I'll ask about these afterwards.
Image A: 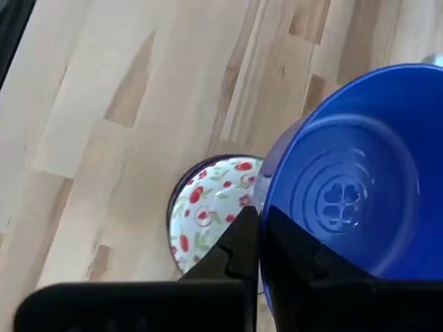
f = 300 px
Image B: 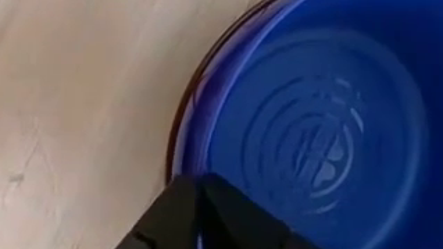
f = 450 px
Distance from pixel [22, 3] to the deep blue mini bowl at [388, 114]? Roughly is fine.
5 inches
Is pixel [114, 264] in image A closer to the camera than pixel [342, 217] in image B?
nope
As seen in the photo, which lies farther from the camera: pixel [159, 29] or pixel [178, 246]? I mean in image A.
pixel [159, 29]
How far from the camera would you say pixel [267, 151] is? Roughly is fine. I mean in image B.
6 inches
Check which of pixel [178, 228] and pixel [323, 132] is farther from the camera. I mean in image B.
pixel [323, 132]
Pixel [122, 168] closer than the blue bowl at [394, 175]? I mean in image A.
nope
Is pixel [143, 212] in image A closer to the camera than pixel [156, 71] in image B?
nope
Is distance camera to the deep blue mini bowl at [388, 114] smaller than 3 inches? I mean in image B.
nope
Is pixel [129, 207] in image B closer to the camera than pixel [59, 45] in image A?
yep
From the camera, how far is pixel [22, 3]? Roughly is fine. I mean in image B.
6 inches
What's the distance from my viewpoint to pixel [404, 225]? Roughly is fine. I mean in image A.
6 inches
